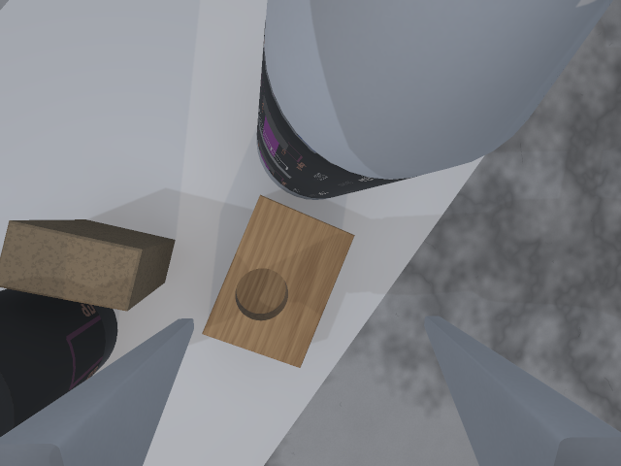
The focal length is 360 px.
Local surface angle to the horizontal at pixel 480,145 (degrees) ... 64
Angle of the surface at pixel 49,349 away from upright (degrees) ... 0
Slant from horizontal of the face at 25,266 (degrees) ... 0
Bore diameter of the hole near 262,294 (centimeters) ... 2
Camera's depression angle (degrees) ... 80
